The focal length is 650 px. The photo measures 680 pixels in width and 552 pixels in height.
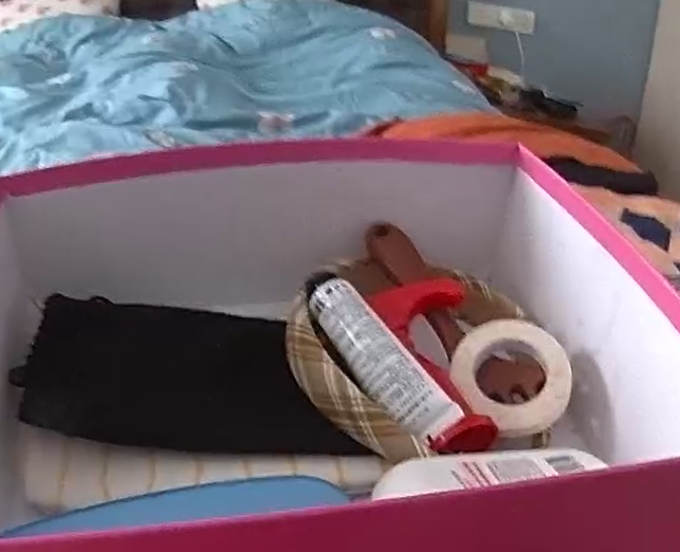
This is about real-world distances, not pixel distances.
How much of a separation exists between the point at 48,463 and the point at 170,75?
1.12m

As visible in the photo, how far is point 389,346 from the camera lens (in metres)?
0.29

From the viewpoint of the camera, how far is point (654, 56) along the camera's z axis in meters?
2.24

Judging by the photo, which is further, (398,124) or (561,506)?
(398,124)

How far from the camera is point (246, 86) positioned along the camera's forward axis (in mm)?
1385

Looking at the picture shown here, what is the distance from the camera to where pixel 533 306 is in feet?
1.22

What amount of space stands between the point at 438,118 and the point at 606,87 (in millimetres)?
1692

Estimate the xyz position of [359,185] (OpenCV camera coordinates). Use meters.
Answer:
(0.011, -0.052, 0.367)

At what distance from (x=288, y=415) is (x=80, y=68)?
1578 mm

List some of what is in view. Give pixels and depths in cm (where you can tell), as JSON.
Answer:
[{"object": "black folded cloth", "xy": [168, 386], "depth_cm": 29.0}, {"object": "red-handled lint roller", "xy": [385, 361], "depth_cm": 28.9}, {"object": "white bottle", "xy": [485, 472]}, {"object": "woven ring", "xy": [325, 381]}]

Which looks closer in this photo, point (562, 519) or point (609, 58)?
point (562, 519)

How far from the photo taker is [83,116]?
1.08m

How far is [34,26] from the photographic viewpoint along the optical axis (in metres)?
1.69

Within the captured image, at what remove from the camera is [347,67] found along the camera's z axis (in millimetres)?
1551

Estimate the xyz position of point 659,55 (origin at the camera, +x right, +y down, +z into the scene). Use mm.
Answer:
(1201, -934, 2208)

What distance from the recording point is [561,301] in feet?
1.13

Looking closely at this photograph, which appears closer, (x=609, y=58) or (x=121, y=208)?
(x=121, y=208)

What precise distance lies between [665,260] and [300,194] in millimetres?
340
